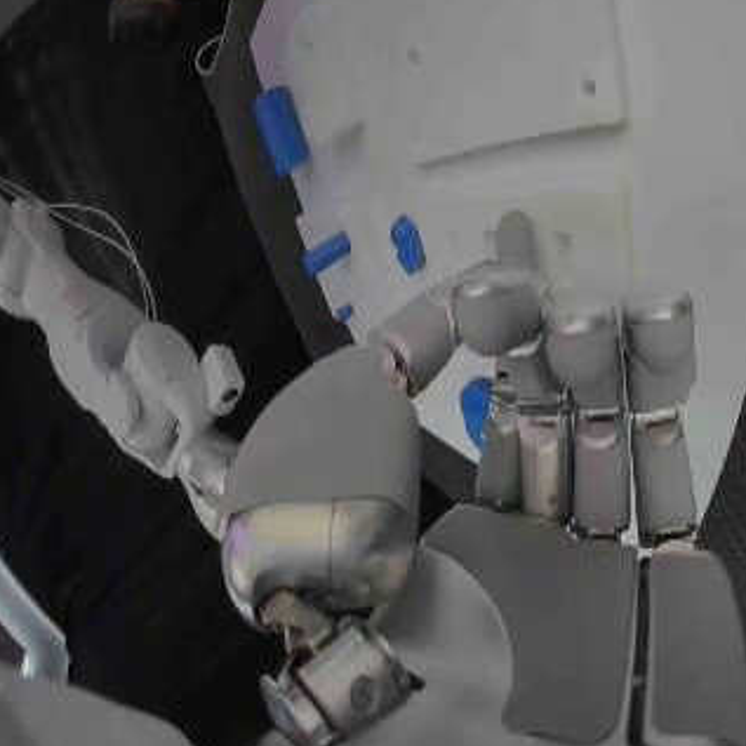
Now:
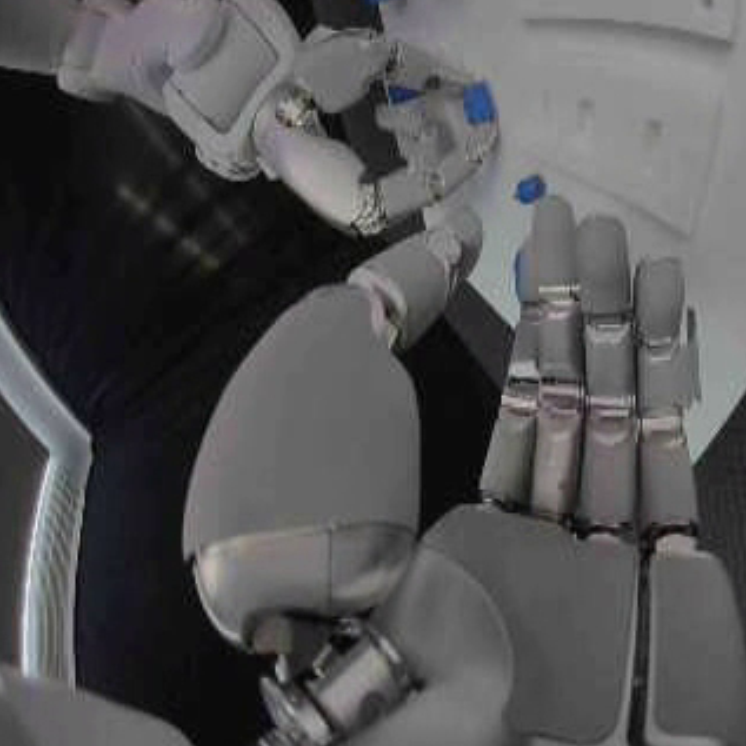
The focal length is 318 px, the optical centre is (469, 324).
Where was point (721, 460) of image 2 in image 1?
[719, 523]
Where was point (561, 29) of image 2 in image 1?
[454, 166]
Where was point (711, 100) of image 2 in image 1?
[615, 188]
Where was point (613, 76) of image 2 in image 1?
[511, 200]
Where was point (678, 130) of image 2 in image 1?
[588, 232]
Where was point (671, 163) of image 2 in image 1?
[589, 268]
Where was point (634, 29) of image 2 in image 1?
[523, 144]
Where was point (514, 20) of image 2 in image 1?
[409, 168]
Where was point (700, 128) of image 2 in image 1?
[609, 222]
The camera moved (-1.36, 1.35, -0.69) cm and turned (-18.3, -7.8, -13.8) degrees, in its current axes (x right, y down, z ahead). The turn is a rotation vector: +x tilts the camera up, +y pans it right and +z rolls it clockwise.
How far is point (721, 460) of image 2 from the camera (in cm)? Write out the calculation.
Same point in image 1: (719, 523)
Lens distortion: too large to triangulate
Depth by eye: about 15.0 cm
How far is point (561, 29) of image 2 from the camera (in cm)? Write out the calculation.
Same point in image 1: (454, 166)
Lens distortion: too large to triangulate
Depth by eye: about 12.7 cm
